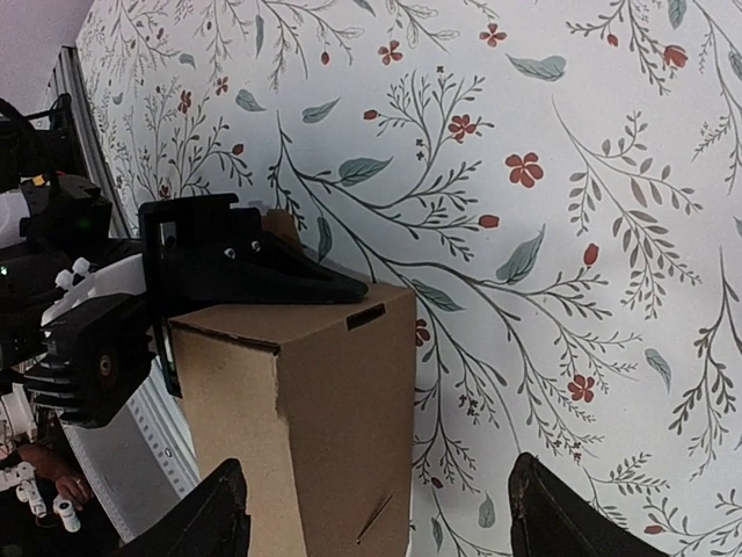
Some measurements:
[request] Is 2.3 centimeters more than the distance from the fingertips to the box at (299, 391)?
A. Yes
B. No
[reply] B
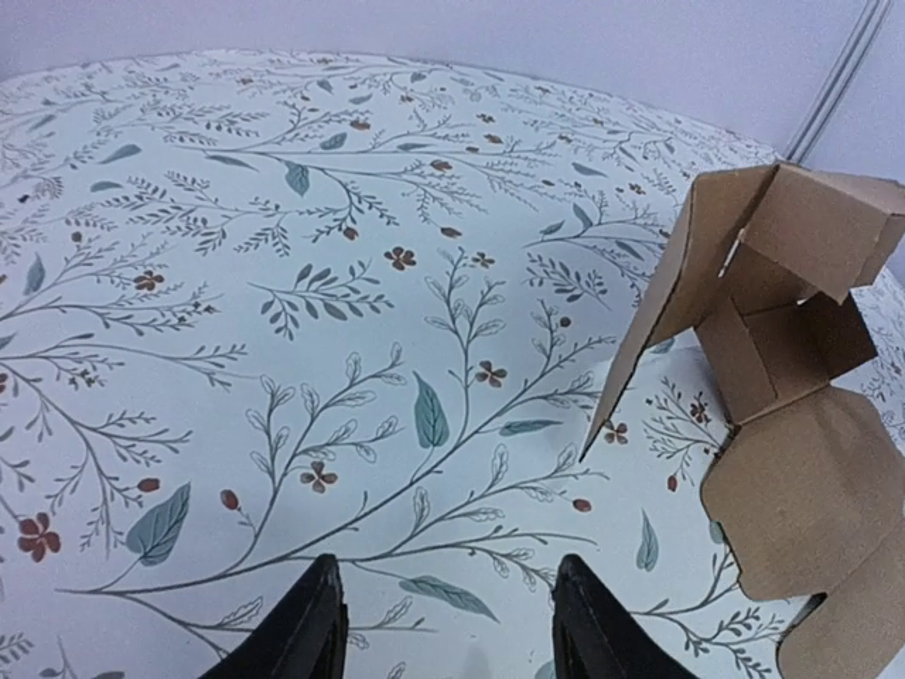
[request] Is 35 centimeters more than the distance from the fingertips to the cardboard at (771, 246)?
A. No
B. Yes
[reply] B
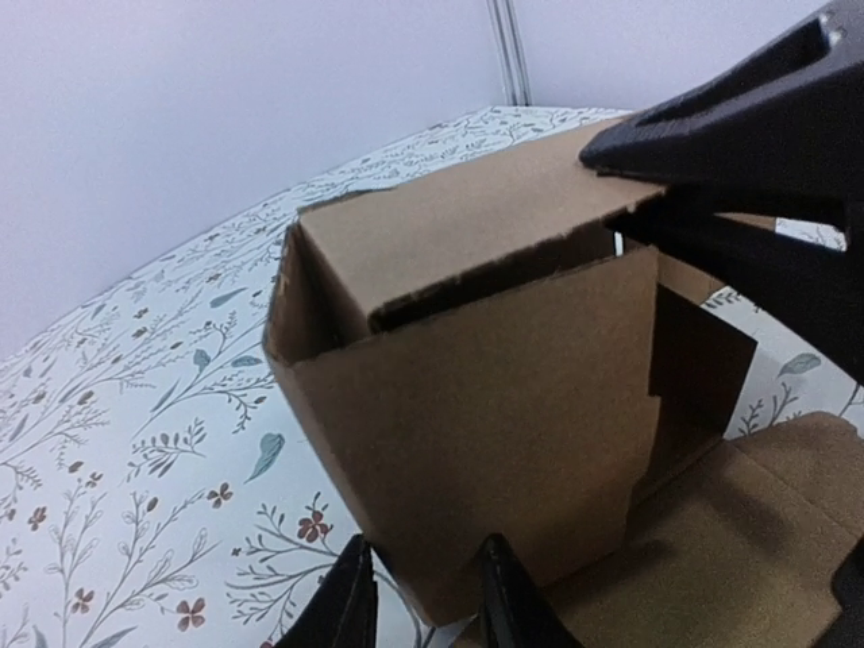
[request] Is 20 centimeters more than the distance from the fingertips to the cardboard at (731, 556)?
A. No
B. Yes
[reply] B
